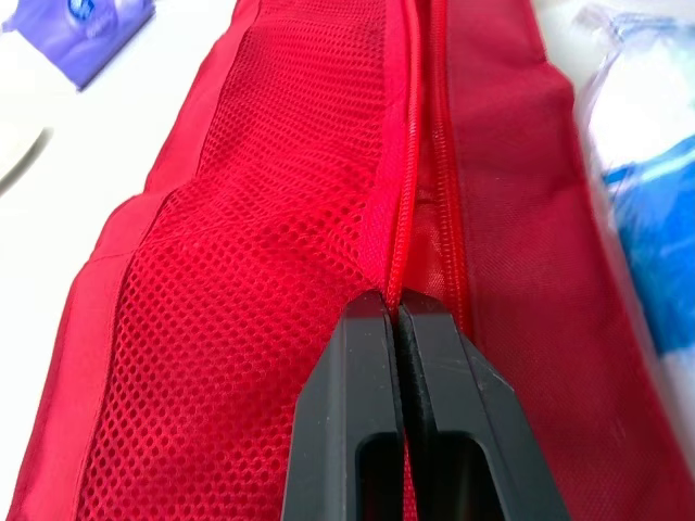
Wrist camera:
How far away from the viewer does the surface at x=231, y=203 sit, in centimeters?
Close to 14.1 centimeters.
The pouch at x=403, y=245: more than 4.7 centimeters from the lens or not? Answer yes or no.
Yes
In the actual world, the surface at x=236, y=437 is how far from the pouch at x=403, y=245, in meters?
My estimate is 0.063 meters.
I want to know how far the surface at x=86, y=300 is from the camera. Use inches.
Around 5.8 inches.
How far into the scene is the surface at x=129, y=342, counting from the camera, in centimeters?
Maybe 12.6 centimeters.
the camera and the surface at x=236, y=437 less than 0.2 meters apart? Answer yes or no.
Yes
